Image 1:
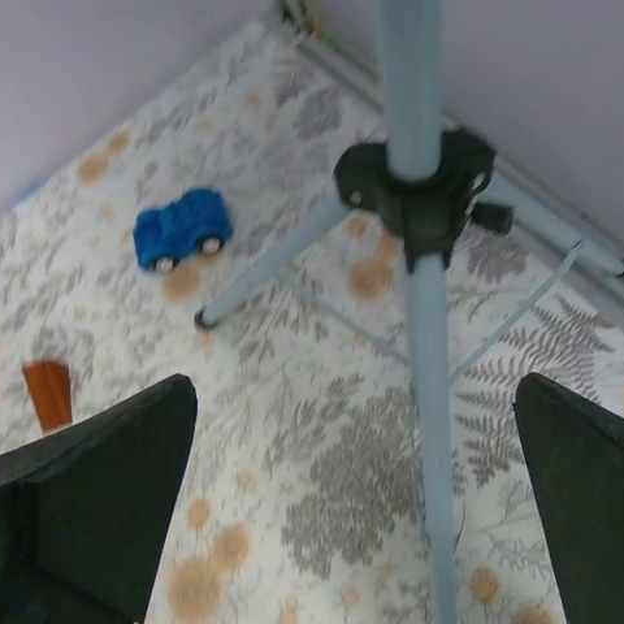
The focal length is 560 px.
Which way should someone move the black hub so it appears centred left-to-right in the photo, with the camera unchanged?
left
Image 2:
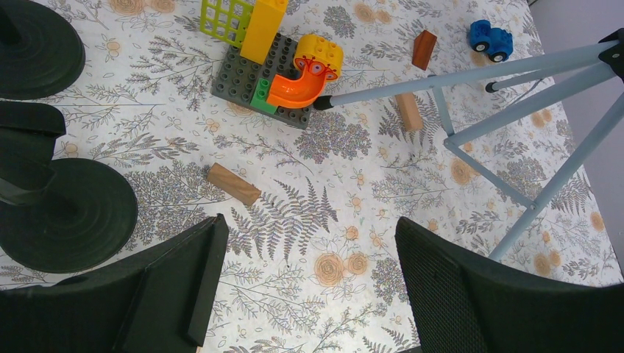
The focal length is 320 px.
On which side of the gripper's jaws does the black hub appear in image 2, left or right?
left
